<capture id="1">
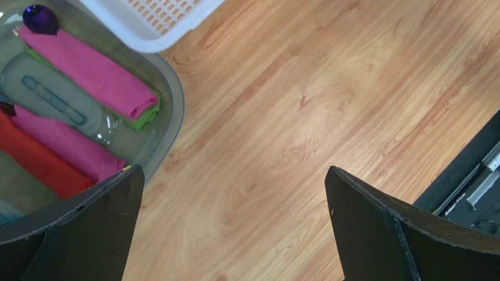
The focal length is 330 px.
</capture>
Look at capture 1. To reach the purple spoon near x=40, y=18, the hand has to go left.
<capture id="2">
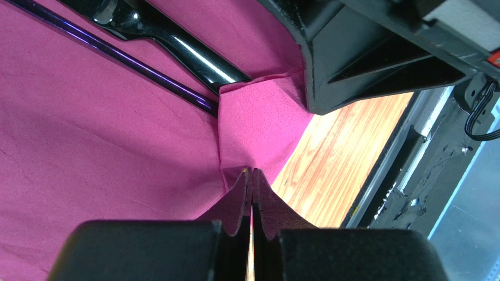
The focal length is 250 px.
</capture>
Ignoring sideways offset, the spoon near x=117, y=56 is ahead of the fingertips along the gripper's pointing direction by 13 millimeters.
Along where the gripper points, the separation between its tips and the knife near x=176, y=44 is 24 millimeters.
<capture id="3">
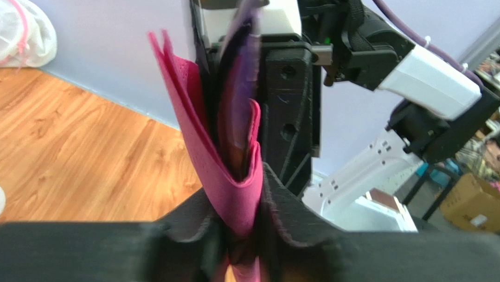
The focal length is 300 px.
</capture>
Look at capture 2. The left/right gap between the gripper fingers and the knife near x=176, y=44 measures 34 millimeters left.
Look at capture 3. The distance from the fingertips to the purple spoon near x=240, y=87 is 71 millimeters.
